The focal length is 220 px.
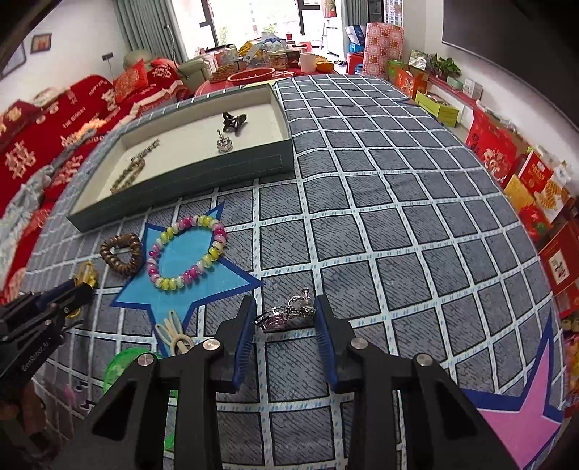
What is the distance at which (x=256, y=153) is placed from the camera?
0.177 m

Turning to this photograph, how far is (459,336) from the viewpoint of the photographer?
0.103 meters

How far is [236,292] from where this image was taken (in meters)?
0.142

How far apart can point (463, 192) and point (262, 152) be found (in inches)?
7.91

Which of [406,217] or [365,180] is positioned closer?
[406,217]

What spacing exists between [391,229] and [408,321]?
7.0cm

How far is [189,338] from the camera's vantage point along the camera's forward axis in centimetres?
12.3

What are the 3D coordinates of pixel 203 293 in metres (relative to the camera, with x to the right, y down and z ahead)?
(-0.055, 0.032, 0.144)

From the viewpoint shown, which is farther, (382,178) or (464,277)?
(382,178)

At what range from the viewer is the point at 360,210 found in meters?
0.168

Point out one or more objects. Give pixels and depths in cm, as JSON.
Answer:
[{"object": "silver earrings", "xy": [285, 310], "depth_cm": 12.5}]

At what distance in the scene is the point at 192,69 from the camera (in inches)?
64.30

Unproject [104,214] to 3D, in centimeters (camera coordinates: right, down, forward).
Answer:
(-20.3, -3.7, 19.0)

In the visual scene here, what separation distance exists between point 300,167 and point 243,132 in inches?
4.28

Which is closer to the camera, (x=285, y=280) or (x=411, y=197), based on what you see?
(x=285, y=280)

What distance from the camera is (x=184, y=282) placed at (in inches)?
5.71

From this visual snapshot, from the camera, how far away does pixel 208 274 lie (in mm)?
151

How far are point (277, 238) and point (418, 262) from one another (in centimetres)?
10.4
